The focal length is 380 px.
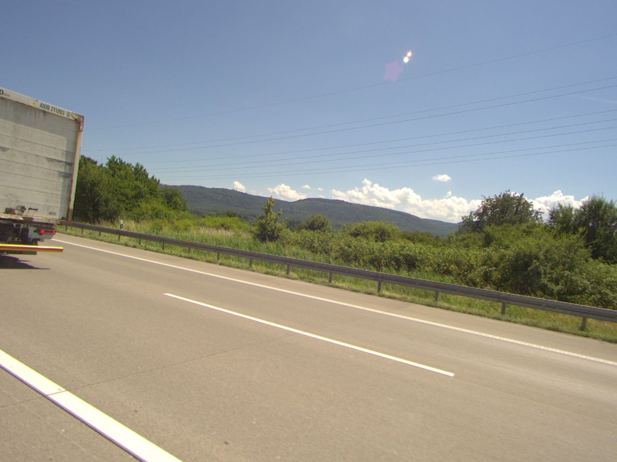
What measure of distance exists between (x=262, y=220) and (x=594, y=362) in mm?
21957

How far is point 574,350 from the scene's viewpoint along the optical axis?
7.84 m

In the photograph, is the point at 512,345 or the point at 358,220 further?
the point at 358,220

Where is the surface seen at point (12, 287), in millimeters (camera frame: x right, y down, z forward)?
(-5404, 985, 6951)

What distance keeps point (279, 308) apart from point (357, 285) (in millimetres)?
7201

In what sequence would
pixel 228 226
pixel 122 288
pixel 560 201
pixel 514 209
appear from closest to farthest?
pixel 122 288 < pixel 560 201 < pixel 228 226 < pixel 514 209

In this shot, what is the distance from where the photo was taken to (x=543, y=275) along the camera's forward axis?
686 inches

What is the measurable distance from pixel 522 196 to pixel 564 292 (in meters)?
46.5

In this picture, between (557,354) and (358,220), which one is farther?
(358,220)

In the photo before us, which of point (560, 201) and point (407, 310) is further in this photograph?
point (560, 201)

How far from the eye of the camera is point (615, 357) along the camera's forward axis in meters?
7.68

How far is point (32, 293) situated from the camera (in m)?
6.63

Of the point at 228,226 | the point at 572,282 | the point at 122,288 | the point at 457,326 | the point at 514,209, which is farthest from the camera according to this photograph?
the point at 514,209

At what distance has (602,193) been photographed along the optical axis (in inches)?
1108

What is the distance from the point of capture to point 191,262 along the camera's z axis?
16.3m

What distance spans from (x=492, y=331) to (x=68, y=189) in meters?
10.2

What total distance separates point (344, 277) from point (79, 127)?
11.8 metres

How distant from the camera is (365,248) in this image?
77.7 ft

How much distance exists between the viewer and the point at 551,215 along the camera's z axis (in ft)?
97.8

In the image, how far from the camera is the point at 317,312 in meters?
8.31

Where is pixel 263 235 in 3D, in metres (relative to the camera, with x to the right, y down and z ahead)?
(-3.15, 0.32, 26.56)

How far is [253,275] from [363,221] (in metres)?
21.0

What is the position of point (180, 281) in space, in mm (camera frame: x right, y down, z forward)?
(-3483, 1324, 10366)
